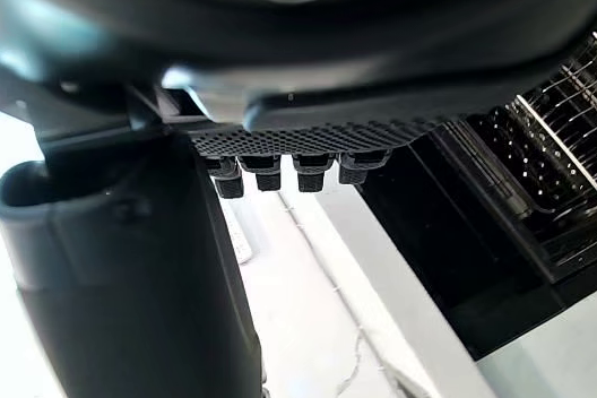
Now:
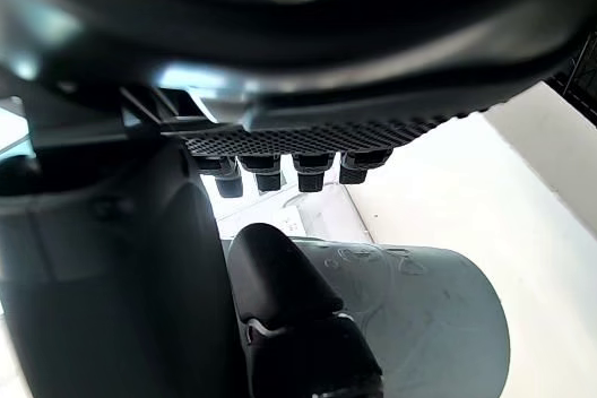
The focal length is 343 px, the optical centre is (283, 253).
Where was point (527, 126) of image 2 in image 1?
[359, 235]
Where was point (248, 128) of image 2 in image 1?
on the gripper
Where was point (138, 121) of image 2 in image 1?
on the gripper
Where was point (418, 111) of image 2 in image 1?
on the gripper
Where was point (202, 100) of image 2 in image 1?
on the gripper
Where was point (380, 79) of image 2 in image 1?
on the gripper
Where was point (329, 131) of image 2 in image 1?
on the gripper
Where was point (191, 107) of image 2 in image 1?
on the gripper
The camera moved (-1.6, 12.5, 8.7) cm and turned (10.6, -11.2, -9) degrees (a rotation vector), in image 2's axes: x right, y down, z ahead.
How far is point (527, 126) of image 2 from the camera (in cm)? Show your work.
In image 1: (359, 235)
Lens distortion: small
Corrected for the turn = (359, 235) rotated by (-10.6, 11.2, 9) degrees = (432, 318)
Parallax in y = 318 - 126 = 192 px
Pixels from centre = 318 - 253 = 65 px
Depth = (focal length * move down - pixels from centre * move ahead) / parallax = (343 * 12.5 - 65 * 8.7) / 192 = (4287.5 - 565.5) / 192 = 3722 / 192 = 19.4 cm
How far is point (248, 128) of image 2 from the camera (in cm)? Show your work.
In image 1: it moves with the camera, so can't triangulate
Estimated depth ≈ 6.7 cm
